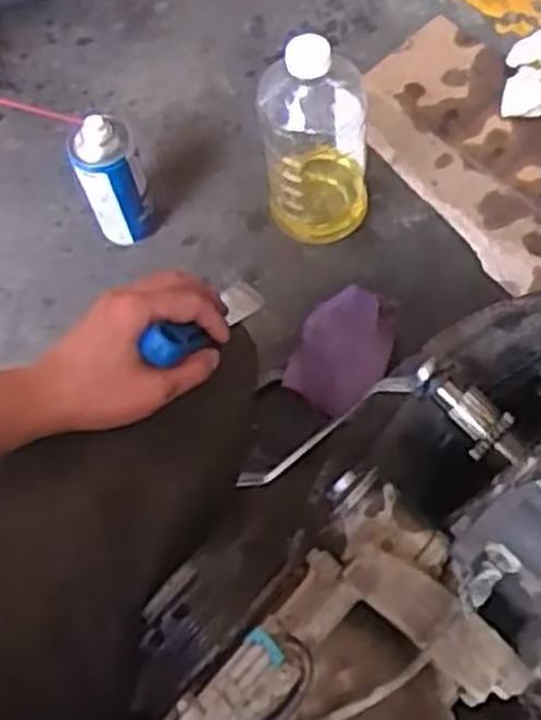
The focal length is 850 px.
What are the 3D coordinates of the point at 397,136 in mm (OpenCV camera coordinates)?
(158, -280, 1025)

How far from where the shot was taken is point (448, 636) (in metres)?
0.555

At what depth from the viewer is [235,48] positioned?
1101 mm

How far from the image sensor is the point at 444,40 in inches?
42.26

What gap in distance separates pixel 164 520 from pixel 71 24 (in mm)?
795

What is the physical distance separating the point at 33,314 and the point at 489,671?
2.072 ft

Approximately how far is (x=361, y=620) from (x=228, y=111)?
682 millimetres

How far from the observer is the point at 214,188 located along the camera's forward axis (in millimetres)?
990

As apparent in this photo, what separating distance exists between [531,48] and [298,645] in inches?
32.92

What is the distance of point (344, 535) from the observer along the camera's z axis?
1.925 feet

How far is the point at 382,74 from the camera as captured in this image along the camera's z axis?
3.454 feet

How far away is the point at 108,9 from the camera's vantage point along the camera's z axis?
114.2 centimetres

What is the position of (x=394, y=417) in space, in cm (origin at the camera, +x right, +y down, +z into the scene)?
(11.0, 4.7, 75.8)

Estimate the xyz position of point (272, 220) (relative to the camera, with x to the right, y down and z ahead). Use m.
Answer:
(0.003, -0.165, 0.984)

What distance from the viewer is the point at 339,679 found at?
547mm

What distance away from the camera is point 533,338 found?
0.766m
